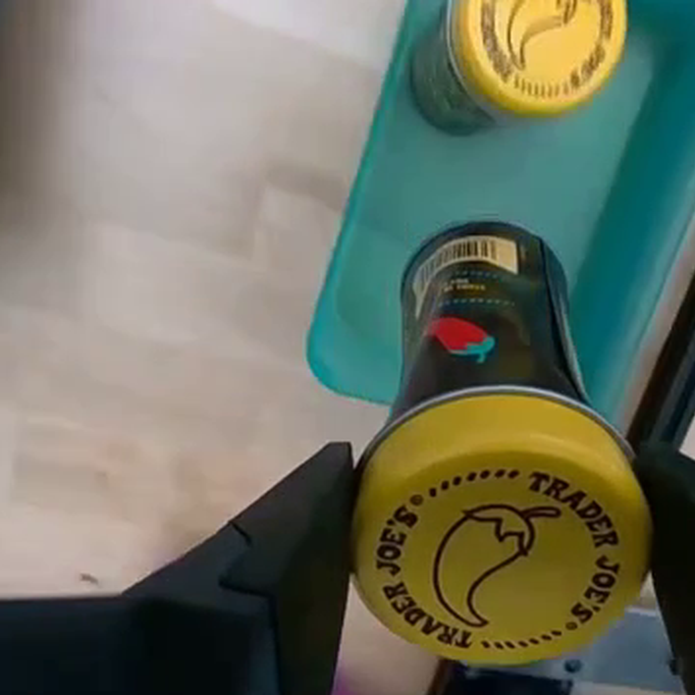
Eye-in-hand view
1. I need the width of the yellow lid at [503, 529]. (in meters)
About 0.042 meters.
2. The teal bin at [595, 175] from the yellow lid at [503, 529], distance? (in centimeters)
About 23.9 centimeters.
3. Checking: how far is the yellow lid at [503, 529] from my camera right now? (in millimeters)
About 93 millimeters.
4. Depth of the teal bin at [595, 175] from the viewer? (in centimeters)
About 29.6 centimeters.
